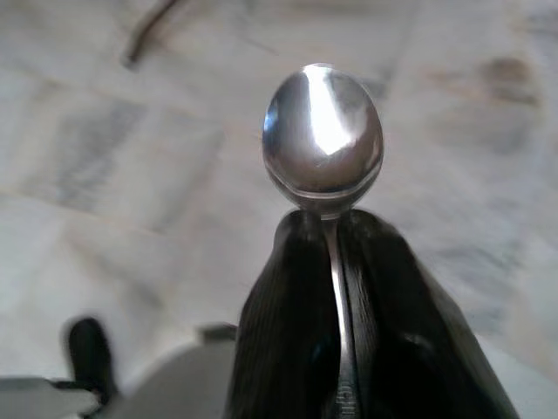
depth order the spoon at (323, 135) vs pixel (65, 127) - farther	Pixel (65, 127)
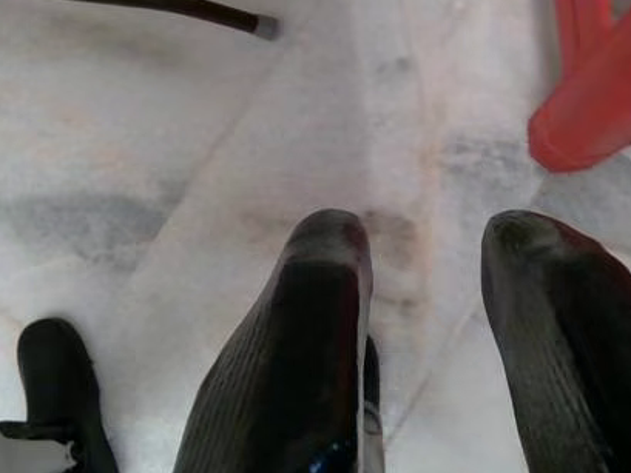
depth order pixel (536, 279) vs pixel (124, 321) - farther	Pixel (124, 321)
